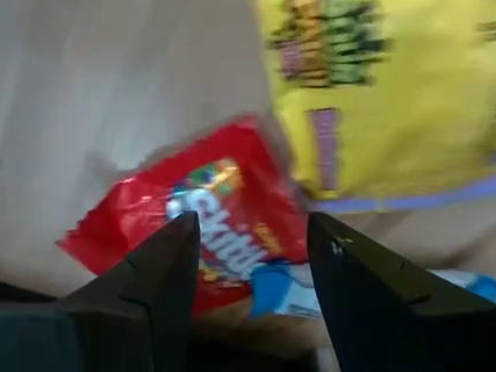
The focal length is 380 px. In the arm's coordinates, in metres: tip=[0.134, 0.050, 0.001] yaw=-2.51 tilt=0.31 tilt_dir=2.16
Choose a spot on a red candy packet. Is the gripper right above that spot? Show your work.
Red candy packet: at (248, 192)
Spot straight below the gripper: (256, 207)
Gap right in the image ≈ -0.003 m
Gap up in the image ≈ 0.006 m
Image right, in the arm's axes = (cos(yaw), sin(yaw)) = (cos(-2.51), sin(-2.51)) = (-0.807, -0.590)
Image up, in the arm's axes = (-sin(yaw), cos(yaw)) = (0.590, -0.807)
Move = gap right × image right + gap up × image up = -0.003 × (-0.807, -0.590) + 0.006 × (0.590, -0.807) = (0.006, -0.003) m
Goal = tip + move = (0.134, 0.050) + (0.006, -0.003) = (0.140, 0.047) m
Length of the move = √(0.006² + (-0.003)²) = 0.007 m
Lined up (within 0.02 m)? 0.007 < 0.02, so yes
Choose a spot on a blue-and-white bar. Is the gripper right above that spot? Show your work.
Blue-and-white bar: at (287, 291)
Spot straight below the gripper: (256, 207)
Gap right in the image ≈ 0.014 m
Gap up in the image ≈ -0.044 m
Image right, in the arm's axes = (cos(yaw), sin(yaw)) = (cos(-2.51), sin(-2.51)) = (-0.807, -0.590)
Image up, in the arm's axes = (-sin(yaw), cos(yaw)) = (0.590, -0.807)
Move = gap right × image right + gap up × image up = 0.014 × (-0.807, -0.590) + (-0.044) × (0.590, -0.807) = (-0.037, 0.027) m
Goal = tip + move = (0.134, 0.050) + (-0.037, 0.027) = (0.097, 0.077) m
Length of the move = √((-0.037)² + 0.027²) = 0.046 m
Lined up (within 0.02 m)? 0.046 ≥ 0.02, so no
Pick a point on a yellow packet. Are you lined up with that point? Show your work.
Yellow packet: at (395, 81)
Spot straight below the gripper: (256, 207)
Gap right in the image ≈ 0.029 m
Gap up in the image ≈ 0.046 m
Image right, in the arm's axes = (cos(yaw), sin(yaw)) = (cos(-2.51), sin(-2.51)) = (-0.807, -0.590)
Image up, in the arm's axes = (-sin(yaw), cos(yaw)) = (0.590, -0.807)
Move = gap right × image right + gap up × image up = 0.029 × (-0.807, -0.590) + 0.046 × (0.590, -0.807) = (0.004, -0.054) m
Goal = tip + move = (0.134, 0.050) + (0.004, -0.054) = (0.138, -0.004) m
Length of the move = √(0.004² + (-0.054)²) = 0.054 m
Lined up (within 0.02 m)? 0.054 ≥ 0.02, so no
